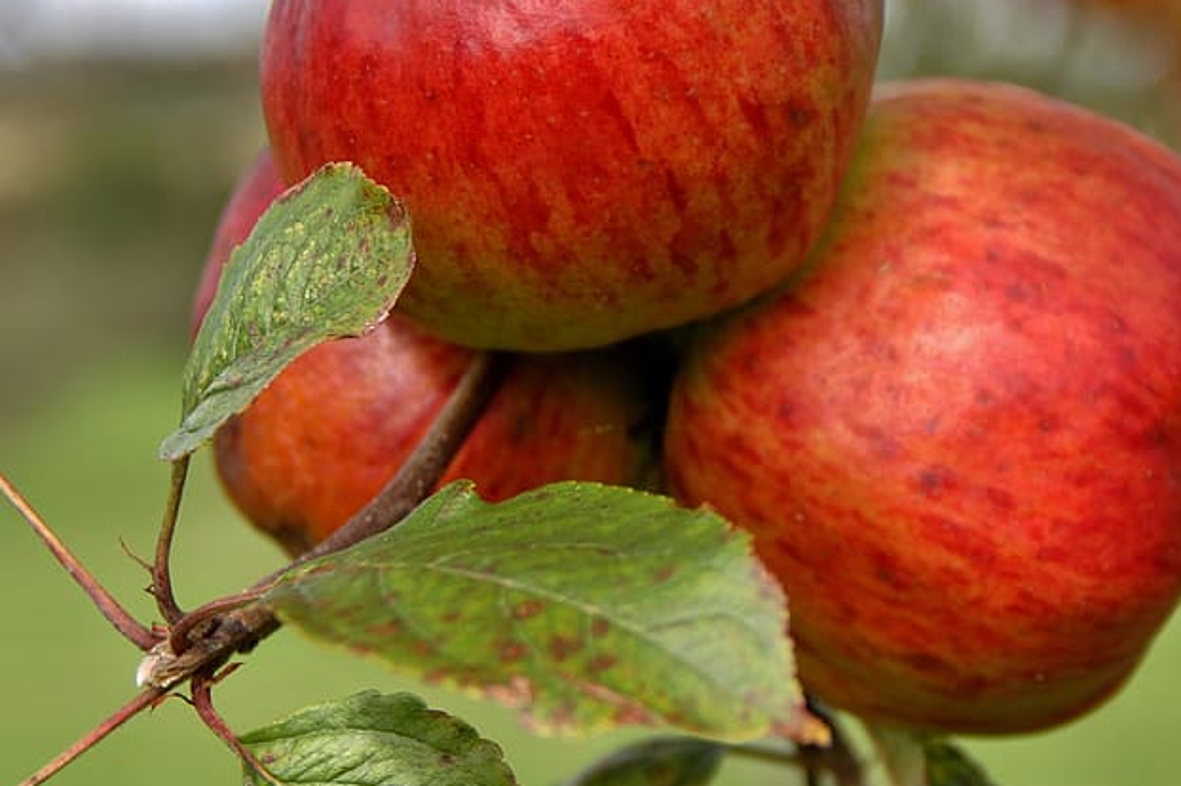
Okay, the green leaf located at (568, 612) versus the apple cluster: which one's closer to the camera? The green leaf.
